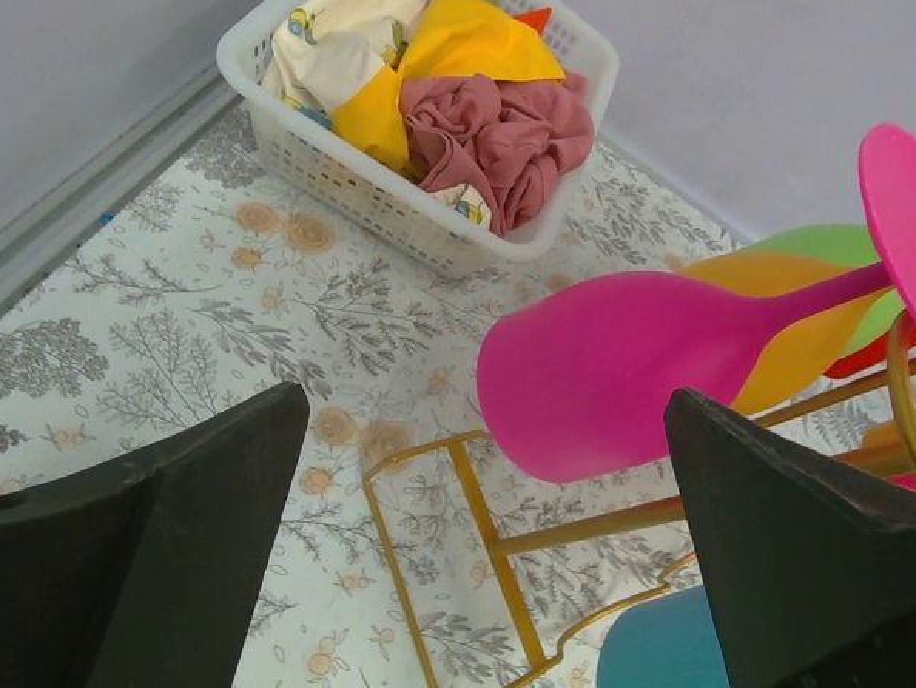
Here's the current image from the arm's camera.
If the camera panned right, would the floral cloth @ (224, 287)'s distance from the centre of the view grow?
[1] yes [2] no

[1]

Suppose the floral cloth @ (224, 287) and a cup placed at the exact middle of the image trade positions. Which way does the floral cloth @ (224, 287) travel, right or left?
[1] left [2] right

[2]

